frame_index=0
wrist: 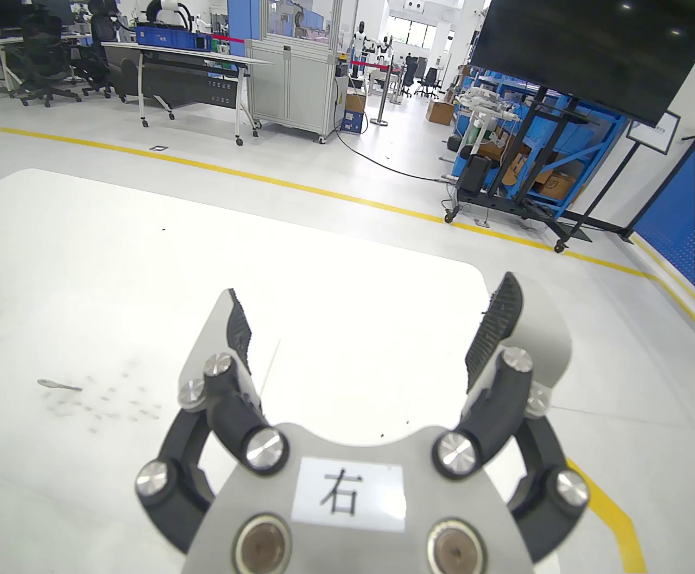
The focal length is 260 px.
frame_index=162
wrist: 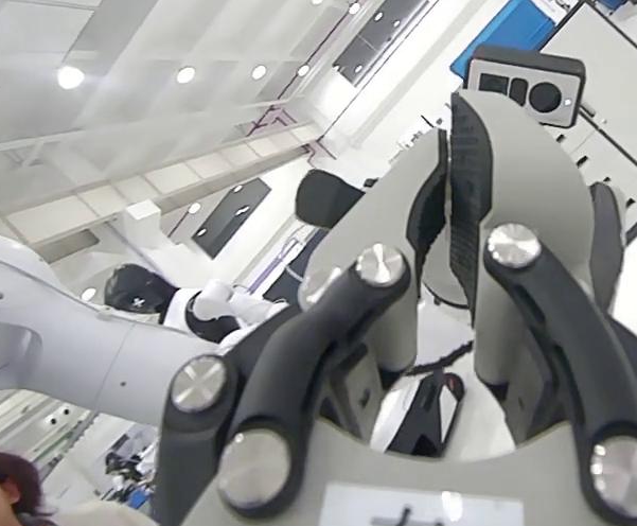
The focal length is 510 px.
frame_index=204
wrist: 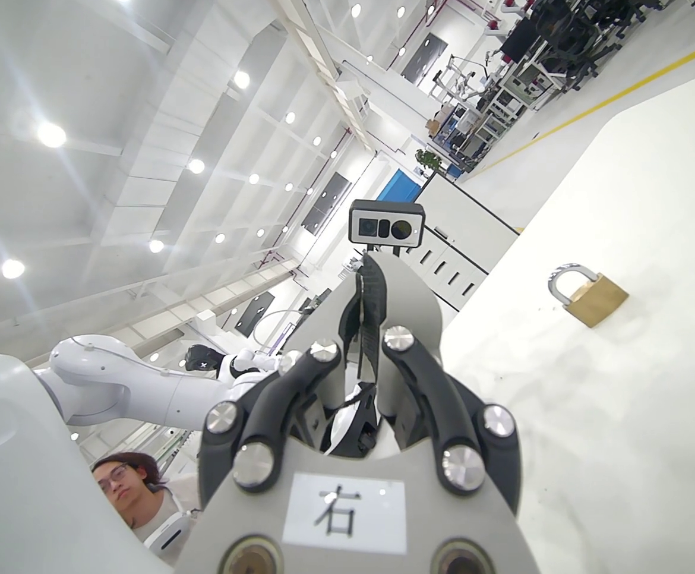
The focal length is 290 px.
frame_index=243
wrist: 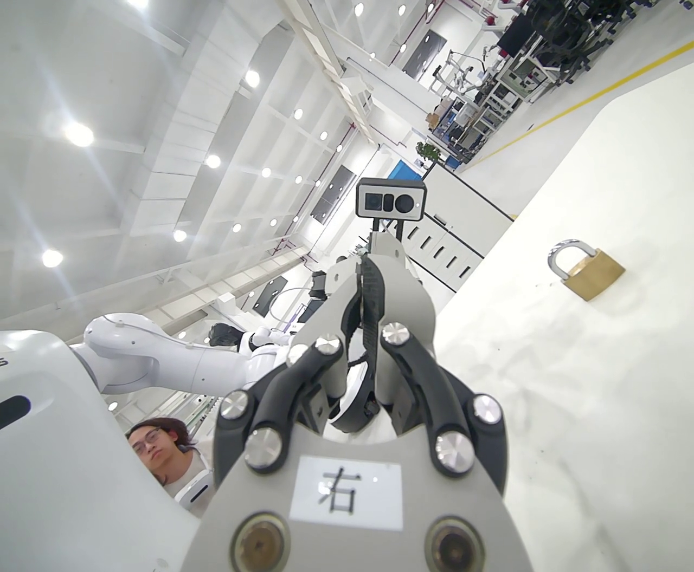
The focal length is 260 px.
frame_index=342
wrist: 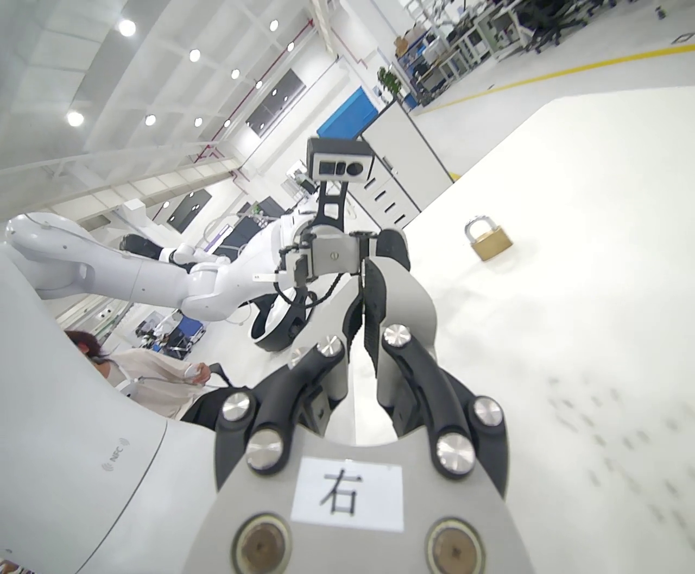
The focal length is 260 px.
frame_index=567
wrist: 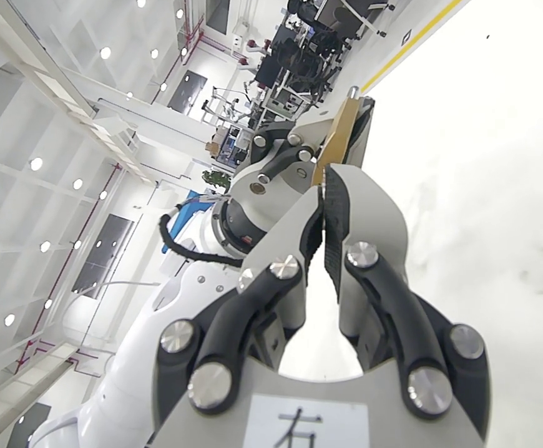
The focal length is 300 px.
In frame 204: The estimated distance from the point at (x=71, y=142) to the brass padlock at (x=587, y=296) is 429.8 cm.
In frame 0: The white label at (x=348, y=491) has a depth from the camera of 5.0 cm.
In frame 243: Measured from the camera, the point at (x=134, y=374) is 44.6 cm away.
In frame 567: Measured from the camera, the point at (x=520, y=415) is 17.3 cm away.
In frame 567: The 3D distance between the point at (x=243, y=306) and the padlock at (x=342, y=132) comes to 10.8 cm.
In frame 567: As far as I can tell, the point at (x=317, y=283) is 54.1 cm from the camera.
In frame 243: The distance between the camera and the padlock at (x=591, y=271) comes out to 23.5 cm.
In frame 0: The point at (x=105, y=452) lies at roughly 21.0 cm from the camera.
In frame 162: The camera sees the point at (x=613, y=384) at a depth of 7.3 cm.
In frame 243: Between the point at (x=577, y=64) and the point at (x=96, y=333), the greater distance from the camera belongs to the point at (x=577, y=64).
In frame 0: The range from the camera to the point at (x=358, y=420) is 27.3 cm.
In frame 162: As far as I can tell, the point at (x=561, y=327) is 8.0 cm from the camera.
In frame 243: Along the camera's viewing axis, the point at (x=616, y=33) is 269.6 cm out.
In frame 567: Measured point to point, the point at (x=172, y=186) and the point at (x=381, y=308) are 695.3 cm apart.
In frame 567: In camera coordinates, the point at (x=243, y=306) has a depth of 8.0 cm.
